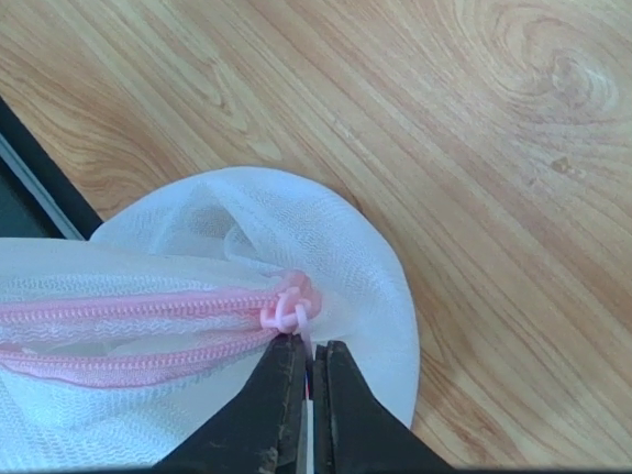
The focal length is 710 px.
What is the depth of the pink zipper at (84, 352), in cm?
14.5
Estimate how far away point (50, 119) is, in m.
0.333
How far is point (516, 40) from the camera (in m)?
0.219
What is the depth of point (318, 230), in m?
0.249
